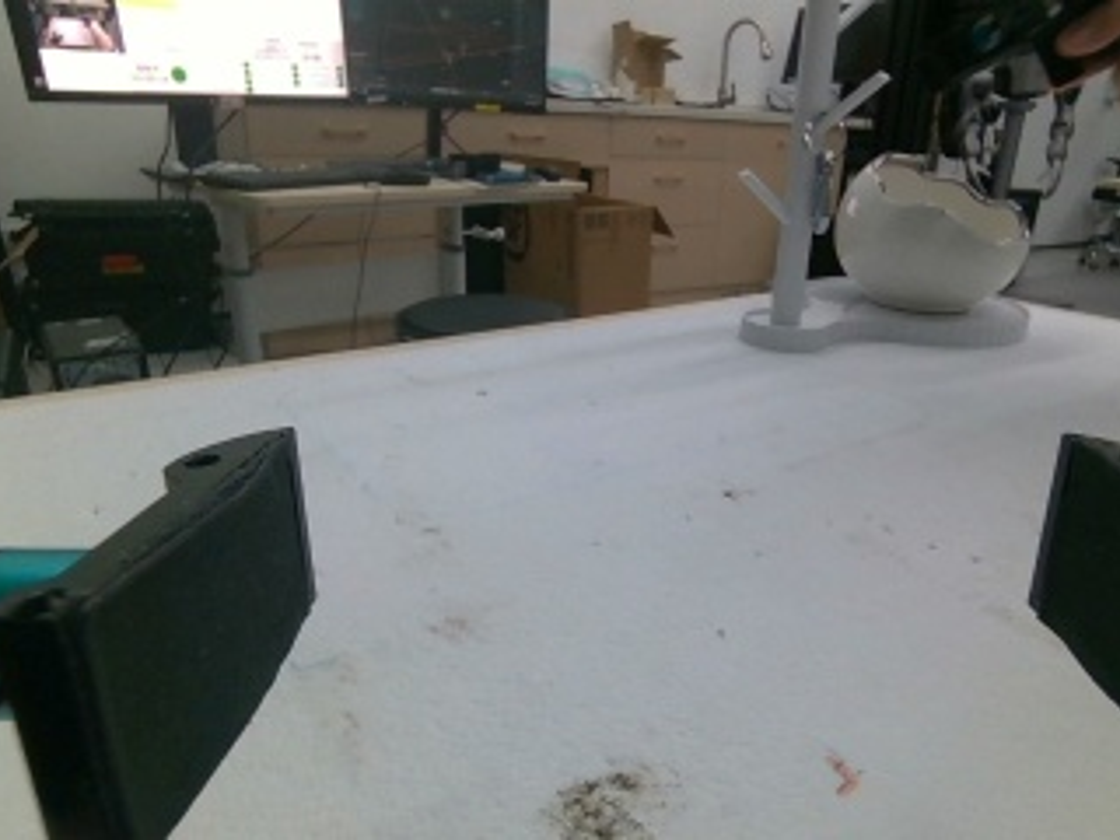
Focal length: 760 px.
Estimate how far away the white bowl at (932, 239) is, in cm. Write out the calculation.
Physical size ≈ 12.4 cm
Edge pixels: (845, 205), (1006, 283)
Apparent size = √((1006 − 845)² + (283 − 205)²) = 179 px
Depth = focal length × physical size / apparent size = 760 × 12.4 / 179 = 52.6 cm
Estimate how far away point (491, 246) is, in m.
2.392
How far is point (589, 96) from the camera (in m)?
2.918
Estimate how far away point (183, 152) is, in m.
1.577
